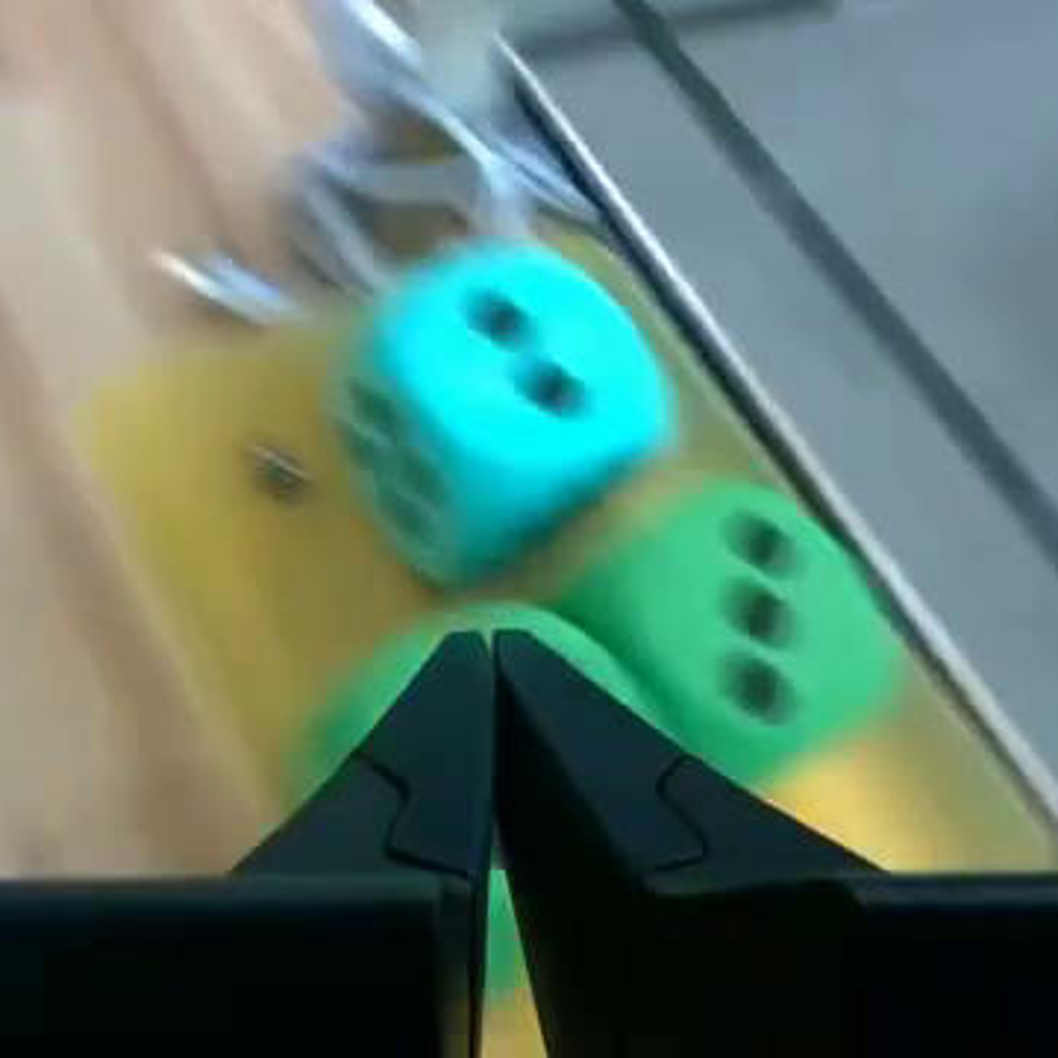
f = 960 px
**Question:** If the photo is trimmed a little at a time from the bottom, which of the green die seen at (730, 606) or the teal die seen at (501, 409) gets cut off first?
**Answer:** the green die

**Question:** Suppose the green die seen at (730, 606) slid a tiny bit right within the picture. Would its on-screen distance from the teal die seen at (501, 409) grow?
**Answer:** yes

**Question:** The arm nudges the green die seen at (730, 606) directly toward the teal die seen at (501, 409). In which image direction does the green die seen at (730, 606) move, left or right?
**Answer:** left

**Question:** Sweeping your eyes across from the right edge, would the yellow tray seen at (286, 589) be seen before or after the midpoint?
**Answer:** after

